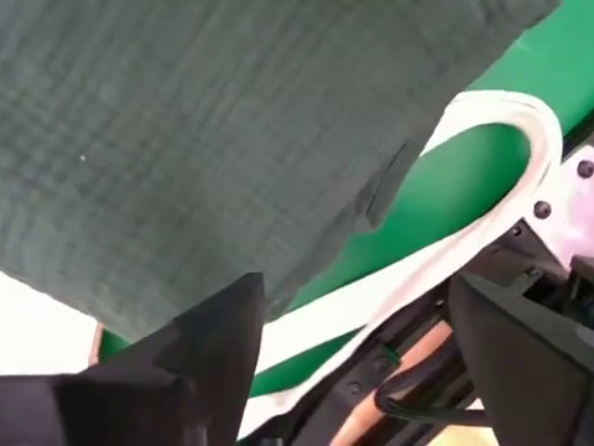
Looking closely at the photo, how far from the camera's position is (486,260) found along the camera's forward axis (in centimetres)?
17.9

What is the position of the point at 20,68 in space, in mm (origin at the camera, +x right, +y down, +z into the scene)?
(-83, -46, 125)

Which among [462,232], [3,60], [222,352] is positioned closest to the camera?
[222,352]

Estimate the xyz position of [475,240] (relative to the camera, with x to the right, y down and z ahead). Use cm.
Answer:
(9.0, 0.9, 19.4)

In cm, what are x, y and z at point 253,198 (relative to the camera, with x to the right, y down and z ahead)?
(-1.6, -0.9, 14.8)

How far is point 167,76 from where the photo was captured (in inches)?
5.29

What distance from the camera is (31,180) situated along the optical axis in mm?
131

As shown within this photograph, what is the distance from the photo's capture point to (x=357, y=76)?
0.460ft

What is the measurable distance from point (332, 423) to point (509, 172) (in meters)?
0.164

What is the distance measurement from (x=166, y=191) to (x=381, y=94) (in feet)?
0.277

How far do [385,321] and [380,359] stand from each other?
0.020 m

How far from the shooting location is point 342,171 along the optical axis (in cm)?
14.8

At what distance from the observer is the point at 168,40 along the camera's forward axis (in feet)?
0.431

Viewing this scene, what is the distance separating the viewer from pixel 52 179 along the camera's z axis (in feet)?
0.433

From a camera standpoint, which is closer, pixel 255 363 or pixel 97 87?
pixel 255 363

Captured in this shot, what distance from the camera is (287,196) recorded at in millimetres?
149

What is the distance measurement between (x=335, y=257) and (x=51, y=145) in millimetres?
109

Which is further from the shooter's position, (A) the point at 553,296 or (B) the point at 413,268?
(B) the point at 413,268

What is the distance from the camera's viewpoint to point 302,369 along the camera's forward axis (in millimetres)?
218

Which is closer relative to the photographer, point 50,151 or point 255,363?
point 255,363

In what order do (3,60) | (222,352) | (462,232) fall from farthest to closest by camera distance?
(462,232), (3,60), (222,352)

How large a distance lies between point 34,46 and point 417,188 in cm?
16.7

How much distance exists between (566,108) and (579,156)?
29mm
